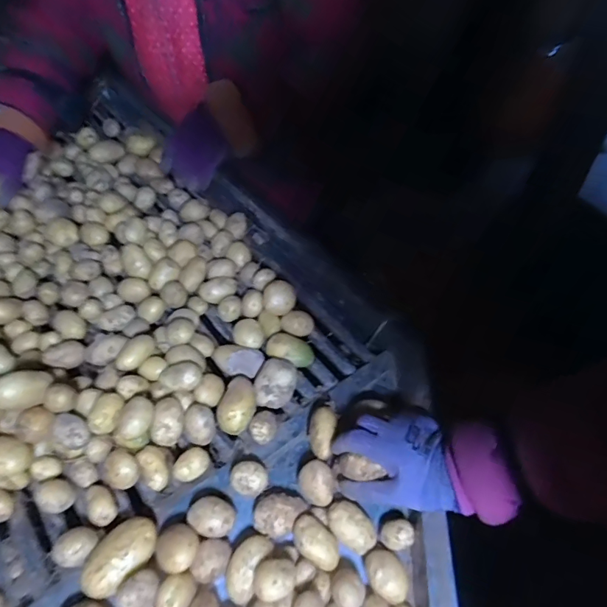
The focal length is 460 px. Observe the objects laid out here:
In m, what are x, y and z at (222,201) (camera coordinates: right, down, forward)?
(-0.147, -0.186, 0.828)

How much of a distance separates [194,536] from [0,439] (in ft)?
0.770

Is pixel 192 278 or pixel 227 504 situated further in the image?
pixel 192 278

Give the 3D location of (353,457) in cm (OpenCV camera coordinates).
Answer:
(5.1, 15.6, 46.1)

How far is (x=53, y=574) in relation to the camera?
45.3 centimetres

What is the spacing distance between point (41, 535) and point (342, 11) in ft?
2.458

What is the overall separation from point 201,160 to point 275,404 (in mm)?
381

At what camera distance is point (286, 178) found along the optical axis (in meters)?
0.965

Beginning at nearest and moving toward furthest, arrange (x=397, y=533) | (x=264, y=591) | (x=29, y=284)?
(x=264, y=591)
(x=397, y=533)
(x=29, y=284)

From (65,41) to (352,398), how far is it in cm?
74.0

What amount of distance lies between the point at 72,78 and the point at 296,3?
1.371 feet

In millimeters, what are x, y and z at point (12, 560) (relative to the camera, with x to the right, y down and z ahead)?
(-296, 261, 462)

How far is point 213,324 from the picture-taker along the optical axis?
2.135 feet

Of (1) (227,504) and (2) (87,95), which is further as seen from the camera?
(2) (87,95)

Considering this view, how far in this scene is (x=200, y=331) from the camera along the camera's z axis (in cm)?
63.5

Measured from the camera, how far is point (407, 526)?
0.455 m

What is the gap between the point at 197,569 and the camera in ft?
1.430

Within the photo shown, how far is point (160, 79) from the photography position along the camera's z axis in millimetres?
735

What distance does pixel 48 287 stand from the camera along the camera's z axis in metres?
0.659

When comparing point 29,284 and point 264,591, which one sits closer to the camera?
point 264,591

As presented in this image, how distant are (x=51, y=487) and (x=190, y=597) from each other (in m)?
0.192

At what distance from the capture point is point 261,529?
18.27 inches

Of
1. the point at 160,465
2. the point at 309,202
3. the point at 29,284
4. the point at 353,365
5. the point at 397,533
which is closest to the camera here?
the point at 397,533
